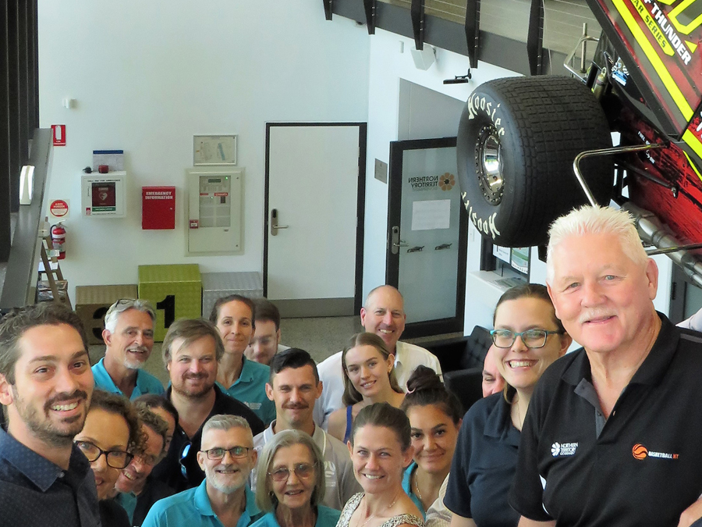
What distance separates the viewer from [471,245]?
37.2 ft

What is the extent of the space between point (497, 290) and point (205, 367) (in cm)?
579

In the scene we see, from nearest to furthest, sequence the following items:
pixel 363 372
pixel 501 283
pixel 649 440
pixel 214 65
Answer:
pixel 649 440, pixel 363 372, pixel 501 283, pixel 214 65

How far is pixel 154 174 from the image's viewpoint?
12.8m

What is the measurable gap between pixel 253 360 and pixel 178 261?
6820 millimetres

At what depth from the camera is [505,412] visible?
3.16 metres

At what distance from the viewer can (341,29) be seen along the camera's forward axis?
12802mm

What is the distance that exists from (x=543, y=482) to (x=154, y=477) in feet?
7.83

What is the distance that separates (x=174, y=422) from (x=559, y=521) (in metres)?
2.57

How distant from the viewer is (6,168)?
6.33m

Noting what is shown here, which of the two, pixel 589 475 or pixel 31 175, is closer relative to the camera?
pixel 589 475

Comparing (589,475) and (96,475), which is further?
(96,475)

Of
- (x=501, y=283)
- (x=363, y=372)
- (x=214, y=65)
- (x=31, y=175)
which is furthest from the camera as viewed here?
(x=214, y=65)

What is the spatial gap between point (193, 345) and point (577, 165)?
183 cm

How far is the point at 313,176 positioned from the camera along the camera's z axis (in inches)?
519

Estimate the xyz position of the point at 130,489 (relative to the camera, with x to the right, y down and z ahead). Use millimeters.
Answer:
(-797, 819, 4146)

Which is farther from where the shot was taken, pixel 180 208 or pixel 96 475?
pixel 180 208

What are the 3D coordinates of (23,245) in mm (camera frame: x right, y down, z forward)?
(-1931, -106, 6816)

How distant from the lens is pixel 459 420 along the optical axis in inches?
169

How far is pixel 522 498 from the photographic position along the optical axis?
2.66 meters

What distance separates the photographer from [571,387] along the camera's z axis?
2.56 meters

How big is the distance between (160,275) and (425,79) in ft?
12.3

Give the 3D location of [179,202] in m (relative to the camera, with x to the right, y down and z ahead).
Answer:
(-1.93, -0.69, 12.88)
